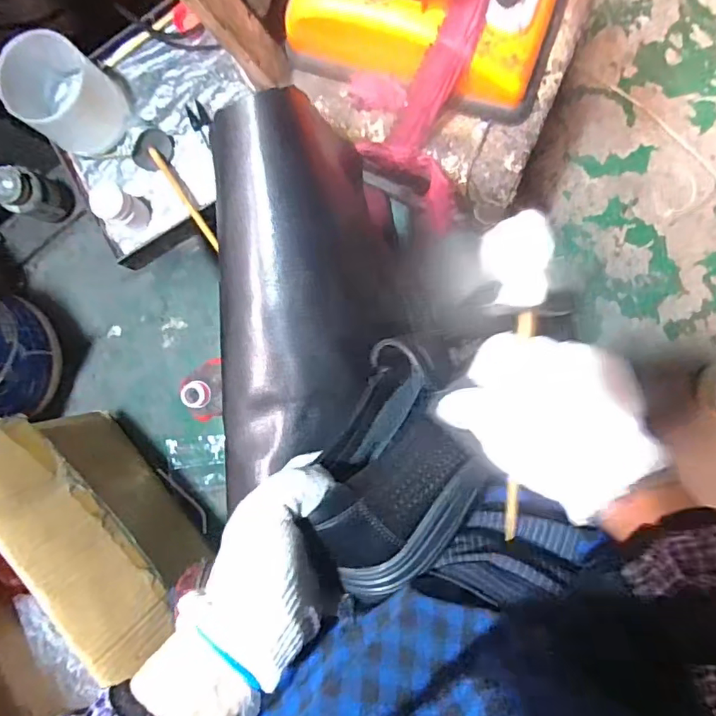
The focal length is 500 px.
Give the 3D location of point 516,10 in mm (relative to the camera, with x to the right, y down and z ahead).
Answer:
(133, -292, 431)

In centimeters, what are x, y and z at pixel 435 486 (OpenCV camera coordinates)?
(5.0, 8.4, 32.4)

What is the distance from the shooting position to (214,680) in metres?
0.250

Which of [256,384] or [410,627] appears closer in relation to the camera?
[410,627]

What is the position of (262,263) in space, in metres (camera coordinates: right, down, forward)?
(-0.066, -0.066, 0.354)

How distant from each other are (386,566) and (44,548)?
0.422m

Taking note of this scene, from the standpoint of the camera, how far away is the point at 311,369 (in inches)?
14.17

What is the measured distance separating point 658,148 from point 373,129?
515mm

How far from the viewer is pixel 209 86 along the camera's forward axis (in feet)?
1.824

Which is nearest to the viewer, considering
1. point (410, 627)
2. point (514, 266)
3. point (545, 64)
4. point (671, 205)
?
point (410, 627)

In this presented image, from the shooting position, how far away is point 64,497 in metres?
0.584

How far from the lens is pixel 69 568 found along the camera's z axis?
1.776 ft

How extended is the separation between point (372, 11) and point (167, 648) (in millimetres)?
478

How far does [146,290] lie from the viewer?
0.836 metres

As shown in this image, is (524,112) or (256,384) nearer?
(256,384)

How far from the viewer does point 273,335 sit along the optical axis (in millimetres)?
363

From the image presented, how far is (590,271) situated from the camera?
77.3 cm

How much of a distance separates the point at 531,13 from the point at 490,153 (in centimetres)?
11.2

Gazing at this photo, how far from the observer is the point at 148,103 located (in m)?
0.563

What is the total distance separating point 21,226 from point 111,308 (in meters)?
0.196

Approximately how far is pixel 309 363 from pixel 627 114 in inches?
28.05

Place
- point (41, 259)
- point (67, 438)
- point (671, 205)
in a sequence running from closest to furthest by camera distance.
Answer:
point (67, 438), point (671, 205), point (41, 259)
